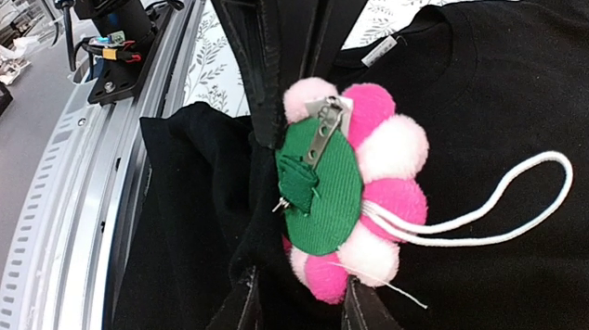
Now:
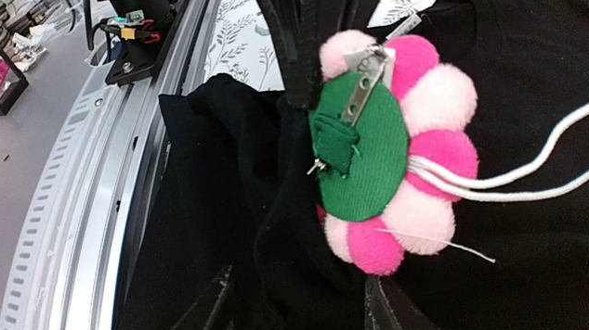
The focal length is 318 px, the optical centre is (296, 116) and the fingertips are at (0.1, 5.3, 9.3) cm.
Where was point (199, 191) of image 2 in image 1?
[180, 215]
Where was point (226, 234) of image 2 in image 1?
[206, 257]
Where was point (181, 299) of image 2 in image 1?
[164, 320]
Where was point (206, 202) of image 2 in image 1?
[187, 226]
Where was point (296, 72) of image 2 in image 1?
[263, 113]
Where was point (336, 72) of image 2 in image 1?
[299, 118]
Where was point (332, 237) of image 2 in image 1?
[296, 267]
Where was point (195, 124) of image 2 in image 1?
[175, 149]
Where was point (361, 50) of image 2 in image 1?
[321, 99]
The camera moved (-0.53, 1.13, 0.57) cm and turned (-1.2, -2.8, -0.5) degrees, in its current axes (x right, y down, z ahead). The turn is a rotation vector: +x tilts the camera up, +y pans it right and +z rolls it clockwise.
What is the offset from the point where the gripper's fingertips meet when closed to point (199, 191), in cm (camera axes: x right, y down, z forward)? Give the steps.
Same point in image 1: (180, 215)
Lens distortion: too large to triangulate
Estimated depth ≈ 16.3 cm
Right of the camera ≈ -5.3 cm
Down from the camera ≈ 4.1 cm
Offset = (right, down, depth) - fingertips = (-5.3, 4.1, 16.3) - (0.1, 5.3, 9.3) = (-5.4, -1.2, 7.0) cm
Between the fingers? no
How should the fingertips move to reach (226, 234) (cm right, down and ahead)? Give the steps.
Same point in image 1: (206, 257)
Lens distortion: too large to triangulate
Estimated depth ≈ 14.9 cm
Right of the camera ≈ -3.5 cm
Down from the camera ≈ 5.9 cm
Offset = (right, down, depth) - fingertips = (-3.5, 5.9, 14.9) - (0.1, 5.3, 9.3) = (-3.6, 0.6, 5.6) cm
Between the fingers? no
